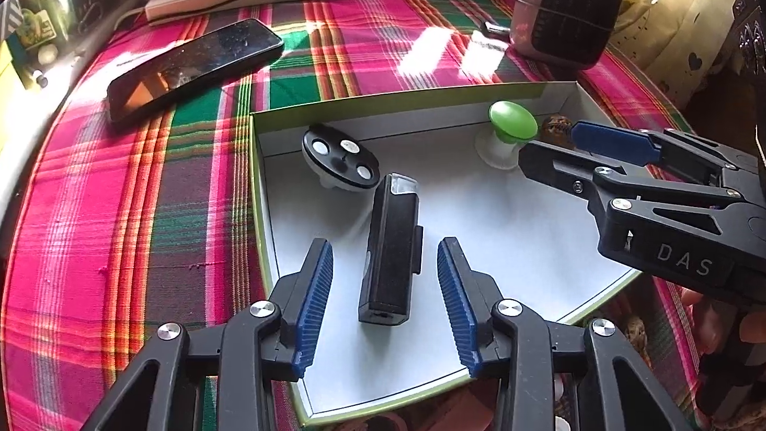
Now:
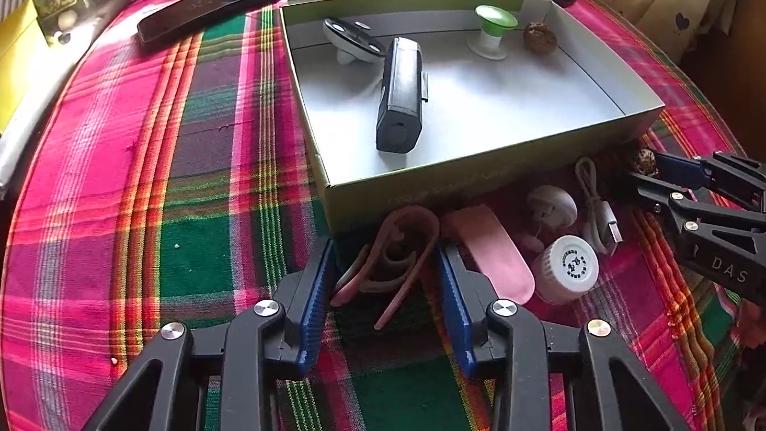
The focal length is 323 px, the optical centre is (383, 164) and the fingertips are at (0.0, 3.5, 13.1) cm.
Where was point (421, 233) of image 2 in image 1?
[388, 430]
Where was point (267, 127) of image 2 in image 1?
[241, 275]
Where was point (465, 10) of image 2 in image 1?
[476, 103]
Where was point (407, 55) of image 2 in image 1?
[400, 204]
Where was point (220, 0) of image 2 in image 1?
[194, 66]
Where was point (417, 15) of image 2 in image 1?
[418, 114]
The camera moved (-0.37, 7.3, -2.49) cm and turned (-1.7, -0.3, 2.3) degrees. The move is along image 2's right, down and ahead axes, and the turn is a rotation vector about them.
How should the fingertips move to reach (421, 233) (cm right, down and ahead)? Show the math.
Match in image 1: (388, 430)
Lens distortion: too large to triangulate
Estimated depth ≈ 12.0 cm
Right of the camera = (x - centre x) · depth / focal length = (421 - 383) · 12.0 / 323 = 1.4 cm
Down from the camera = (y - centre y) · depth / focal length = (233 - 164) · 12.0 / 323 = 2.6 cm
From the fingertips = (right, down, depth) - fingertips = (1.4, 2.6, 12.0) - (0.0, 3.5, 13.1) = (1.4, -0.9, -1.1) cm
If I closed now, would that point be between the fingertips? maybe
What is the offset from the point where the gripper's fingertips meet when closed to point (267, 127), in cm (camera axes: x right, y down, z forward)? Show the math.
Match in image 1: (241, 275)
Lens distortion: too large to triangulate
Estimated depth ≈ 16.7 cm
Right of the camera ≈ -6.3 cm
Down from the camera ≈ -2.0 cm
From the fingertips = (right, down, depth) - fingertips = (-6.3, -2.0, 16.7) - (0.0, 3.5, 13.1) = (-6.3, -5.5, 3.6) cm
If I closed now, would that point be between the fingertips? no
